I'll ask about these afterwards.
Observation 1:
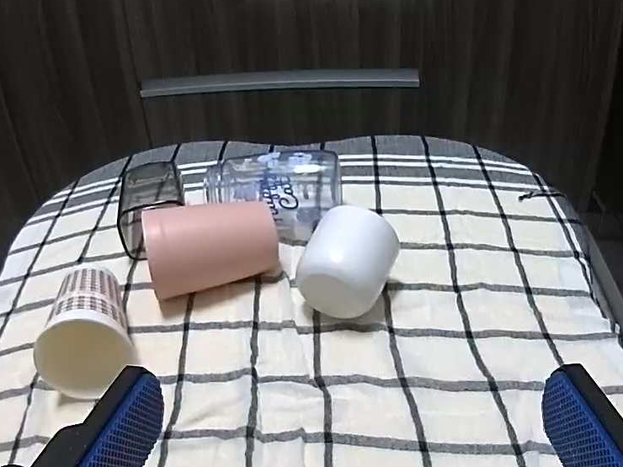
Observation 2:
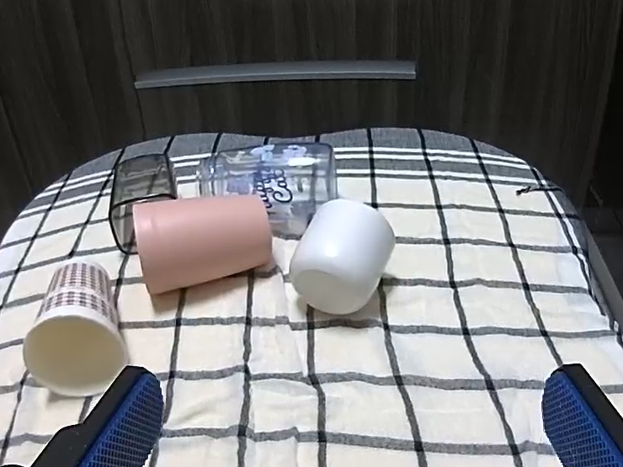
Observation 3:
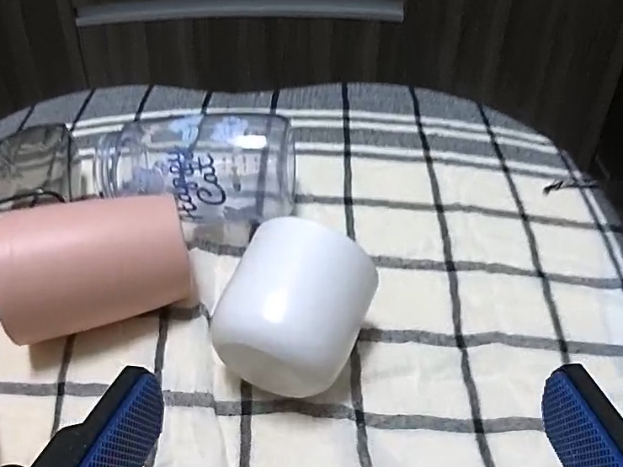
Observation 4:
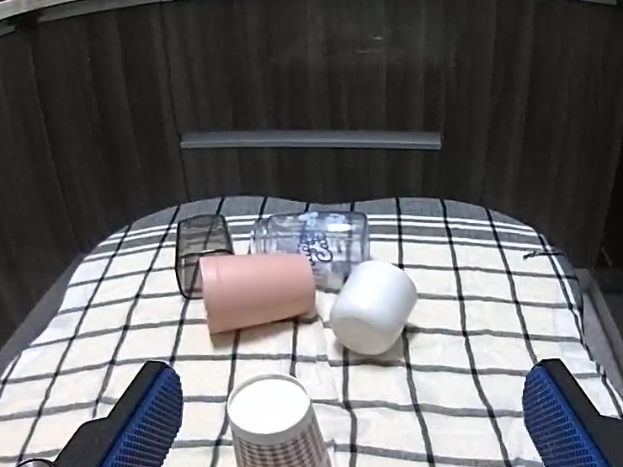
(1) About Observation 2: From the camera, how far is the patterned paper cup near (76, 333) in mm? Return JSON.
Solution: {"estimate_mm": 296}
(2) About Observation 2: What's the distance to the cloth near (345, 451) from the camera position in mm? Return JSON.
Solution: {"estimate_mm": 291}
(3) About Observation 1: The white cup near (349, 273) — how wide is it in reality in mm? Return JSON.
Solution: {"estimate_mm": 64}
